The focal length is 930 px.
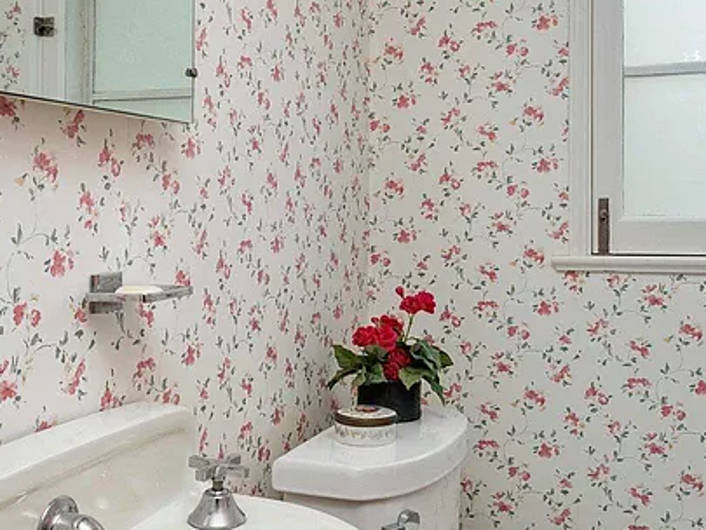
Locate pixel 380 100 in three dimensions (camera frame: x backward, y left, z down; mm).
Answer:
(-2087, -63, -372)

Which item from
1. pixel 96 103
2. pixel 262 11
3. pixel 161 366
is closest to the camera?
pixel 96 103

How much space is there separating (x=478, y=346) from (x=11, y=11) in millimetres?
1309

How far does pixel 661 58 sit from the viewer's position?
1888 millimetres

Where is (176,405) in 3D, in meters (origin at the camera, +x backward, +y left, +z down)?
(-1.33, 0.25, 0.20)

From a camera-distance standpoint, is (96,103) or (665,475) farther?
(665,475)

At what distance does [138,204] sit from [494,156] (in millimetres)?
975

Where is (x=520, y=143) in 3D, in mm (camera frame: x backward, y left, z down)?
(-1971, -355, -258)

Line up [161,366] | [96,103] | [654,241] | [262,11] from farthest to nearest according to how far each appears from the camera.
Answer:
1. [654,241]
2. [262,11]
3. [161,366]
4. [96,103]

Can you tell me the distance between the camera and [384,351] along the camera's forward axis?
1.68 metres

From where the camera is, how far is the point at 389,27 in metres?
2.08

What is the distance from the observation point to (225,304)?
1477 millimetres

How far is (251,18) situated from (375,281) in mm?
753

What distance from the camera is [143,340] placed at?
4.13ft

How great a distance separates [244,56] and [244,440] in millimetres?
631

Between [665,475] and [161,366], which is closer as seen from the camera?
[161,366]

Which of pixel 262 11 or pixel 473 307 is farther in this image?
pixel 473 307

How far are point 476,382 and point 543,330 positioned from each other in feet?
0.60

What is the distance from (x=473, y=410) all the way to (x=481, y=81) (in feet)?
2.33

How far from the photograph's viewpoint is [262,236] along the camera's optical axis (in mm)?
1595

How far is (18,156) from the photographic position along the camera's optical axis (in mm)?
1003

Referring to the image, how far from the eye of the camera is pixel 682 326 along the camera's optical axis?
6.12 feet

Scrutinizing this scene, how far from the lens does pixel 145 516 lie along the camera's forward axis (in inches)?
45.6
